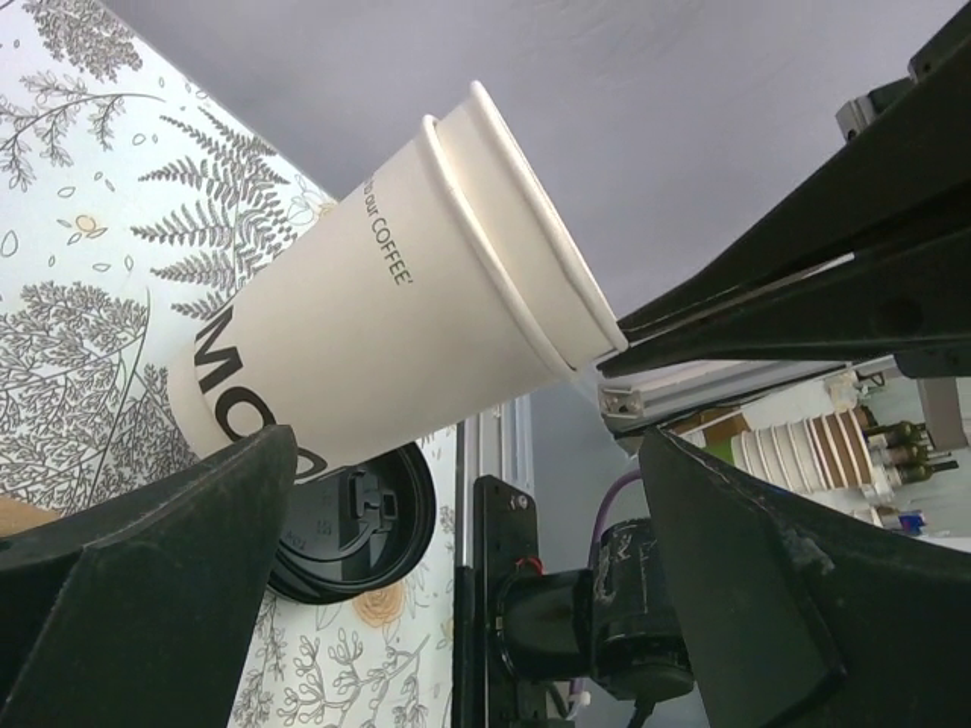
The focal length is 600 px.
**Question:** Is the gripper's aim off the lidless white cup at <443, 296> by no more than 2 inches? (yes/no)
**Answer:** Yes

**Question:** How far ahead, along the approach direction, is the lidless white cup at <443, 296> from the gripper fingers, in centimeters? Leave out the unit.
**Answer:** 2.5

